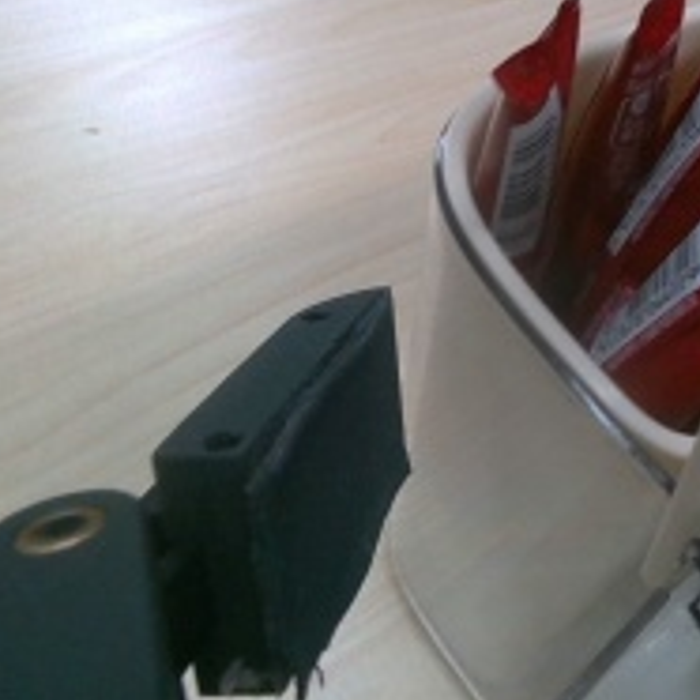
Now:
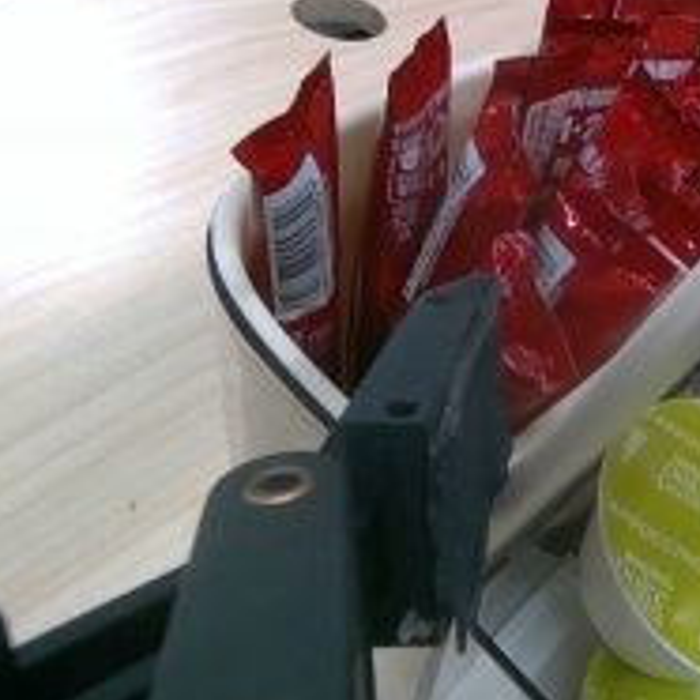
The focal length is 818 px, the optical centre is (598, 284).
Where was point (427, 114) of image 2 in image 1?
[662, 56]
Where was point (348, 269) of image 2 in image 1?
[554, 215]
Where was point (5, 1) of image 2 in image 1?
out of view
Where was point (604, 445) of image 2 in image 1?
out of view
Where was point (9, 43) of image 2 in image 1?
out of view
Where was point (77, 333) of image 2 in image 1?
[236, 255]
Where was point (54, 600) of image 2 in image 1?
hidden
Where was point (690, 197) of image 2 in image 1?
out of view
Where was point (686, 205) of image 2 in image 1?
out of view
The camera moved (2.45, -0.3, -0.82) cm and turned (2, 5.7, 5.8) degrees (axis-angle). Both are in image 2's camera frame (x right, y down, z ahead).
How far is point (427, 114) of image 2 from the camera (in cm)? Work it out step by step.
In image 1: (662, 56)
Lens distortion: small
With the camera's turn undone = (662, 56) rotated by (-2, -5.7, -5.8) degrees = (559, 86)
Parallax in x = 559 - 427 = 132 px
Pixels from centre = 559 - 598 = -39 px
Depth = (focal length · move right - pixels from centre · move ahead) / parallax = (818 · 2.45 - (-39) · (-0.82)) / 132 = (2004.1 - 31.98) / 132 = 1972.12 / 132 = 14.9 cm
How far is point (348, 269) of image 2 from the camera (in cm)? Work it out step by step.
In image 1: (554, 215)
Lens distortion: small
With the camera's turn undone = (554, 215) rotated by (-2, -5.7, -5.8) degrees = (467, 252)
Parallax in x = 467 - 348 = 119 px
Pixels from centre = 467 - 598 = -131 px
Depth = (focal length · move right - pixels from centre · move ahead) / parallax = (818 · 2.45 - (-131) · (-0.82)) / 119 = (2004.1 - 107.42) / 119 = 1896.68 / 119 = 15.9 cm
